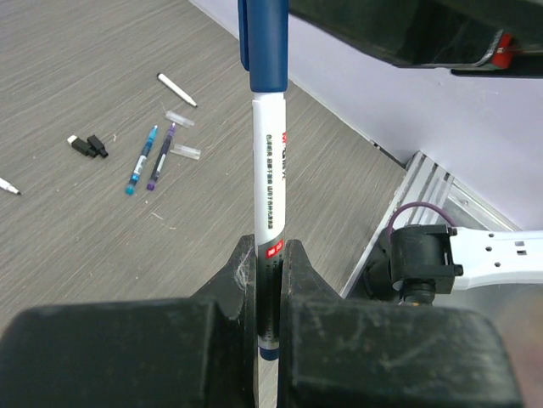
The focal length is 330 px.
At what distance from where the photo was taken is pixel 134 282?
1.312ft

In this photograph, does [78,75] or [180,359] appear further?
[78,75]

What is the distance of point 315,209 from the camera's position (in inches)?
20.88

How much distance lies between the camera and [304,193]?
53.7 cm

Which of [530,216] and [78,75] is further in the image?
[530,216]

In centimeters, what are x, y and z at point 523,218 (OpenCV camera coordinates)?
(49.3, 2.6, 64.3)

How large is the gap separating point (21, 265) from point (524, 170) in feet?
2.527

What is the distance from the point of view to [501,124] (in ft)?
1.815

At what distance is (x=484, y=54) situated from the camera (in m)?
0.115

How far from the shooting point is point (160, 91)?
0.536 meters

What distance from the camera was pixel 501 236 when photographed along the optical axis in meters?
0.363

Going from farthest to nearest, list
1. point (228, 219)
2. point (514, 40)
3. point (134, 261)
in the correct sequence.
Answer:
point (228, 219) > point (134, 261) > point (514, 40)

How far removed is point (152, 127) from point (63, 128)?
118 millimetres

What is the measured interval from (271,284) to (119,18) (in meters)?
0.639

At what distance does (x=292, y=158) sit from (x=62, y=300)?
1.243 ft

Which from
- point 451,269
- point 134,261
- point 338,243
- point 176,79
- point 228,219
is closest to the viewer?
point 451,269

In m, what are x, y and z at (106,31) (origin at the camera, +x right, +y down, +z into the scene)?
(-0.280, -0.295, 0.557)

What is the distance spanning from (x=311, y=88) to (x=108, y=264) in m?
0.530

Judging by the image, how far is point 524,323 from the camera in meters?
0.558

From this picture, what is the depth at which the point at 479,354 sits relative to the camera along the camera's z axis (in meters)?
0.036

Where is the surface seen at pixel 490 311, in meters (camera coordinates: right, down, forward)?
(0.365, 0.176, 0.548)

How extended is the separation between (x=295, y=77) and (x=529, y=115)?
0.427 m

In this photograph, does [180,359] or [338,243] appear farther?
[338,243]
